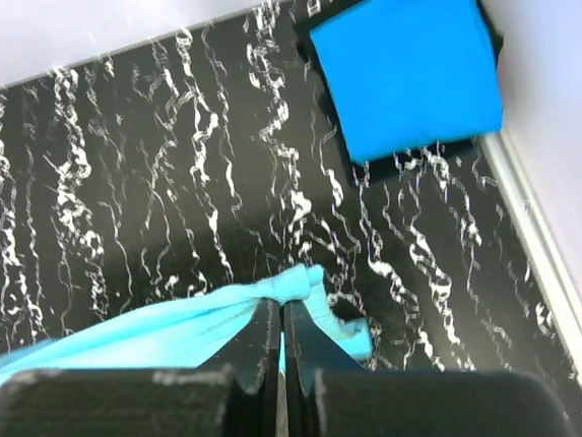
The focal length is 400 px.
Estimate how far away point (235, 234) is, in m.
0.556
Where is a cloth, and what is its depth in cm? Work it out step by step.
Position in the image: (407, 66)
Edges: (329, 91), (491, 50)
Size in pixels = sqrt((491 - 329)^2 + (91 - 50)^2) = 167 px
True size ≈ 20.7 cm
Depth = focal length * true size / size in pixels = 400 * 20.7 / 167 = 49.6 cm
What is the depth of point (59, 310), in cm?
56.5
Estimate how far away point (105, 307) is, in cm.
55.6
